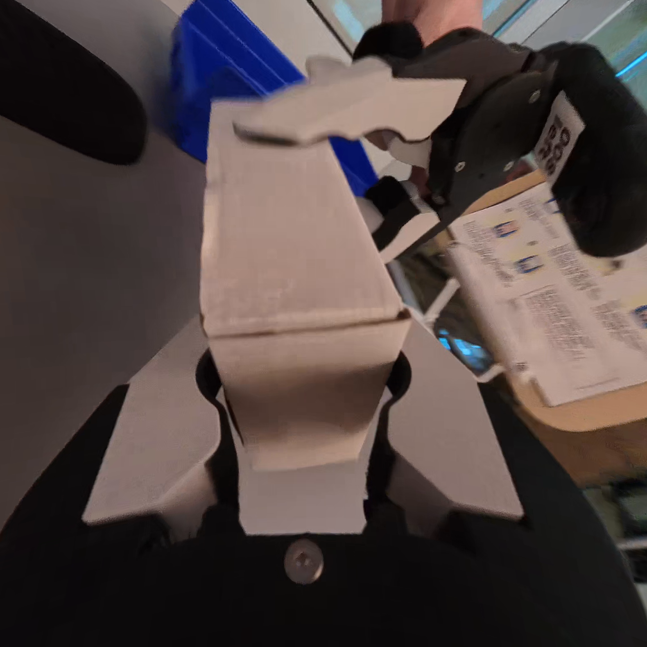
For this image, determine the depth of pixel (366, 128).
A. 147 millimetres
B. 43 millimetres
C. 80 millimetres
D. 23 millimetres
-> A
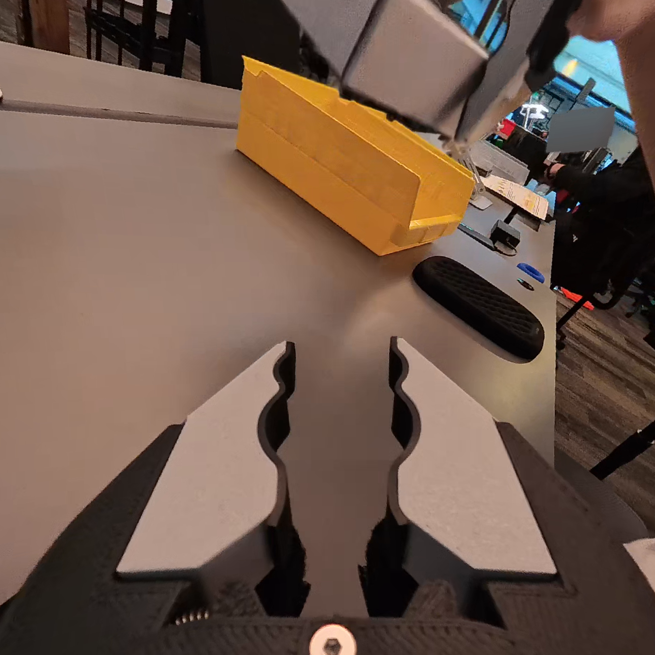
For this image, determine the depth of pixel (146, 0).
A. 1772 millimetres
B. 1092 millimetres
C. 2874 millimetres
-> A
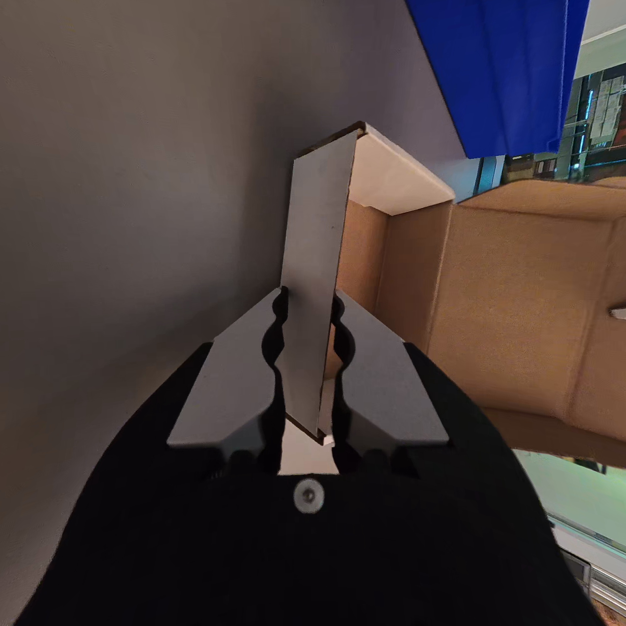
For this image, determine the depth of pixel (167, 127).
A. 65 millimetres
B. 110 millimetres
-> B
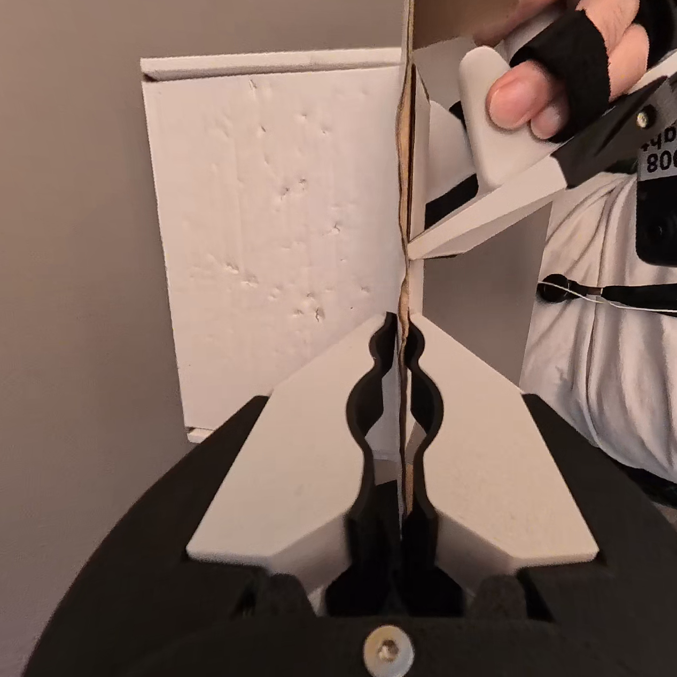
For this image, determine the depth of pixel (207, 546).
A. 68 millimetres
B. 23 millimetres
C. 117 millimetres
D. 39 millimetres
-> A
